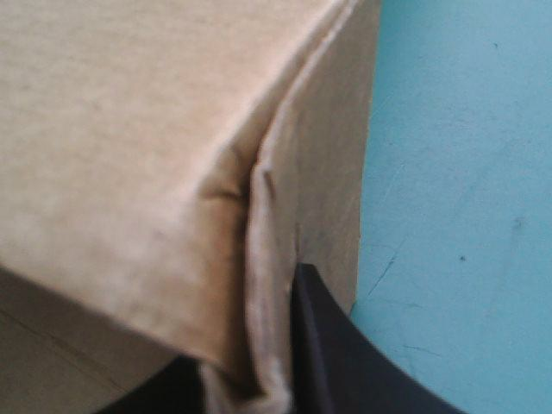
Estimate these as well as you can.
foreground pick, point (262, 364) vs point (442, 116): Point (262, 364)
point (479, 310) vs point (339, 379) depth delta: 14.5 cm
line length point (339, 379) to point (413, 239): 18.0 cm
distance camera to point (297, 275): 11.0 cm
camera range to point (523, 235): 22.6 cm
line length point (262, 364) to point (297, 275): 4.0 cm
direct distance point (479, 310)–point (442, 116): 12.1 cm
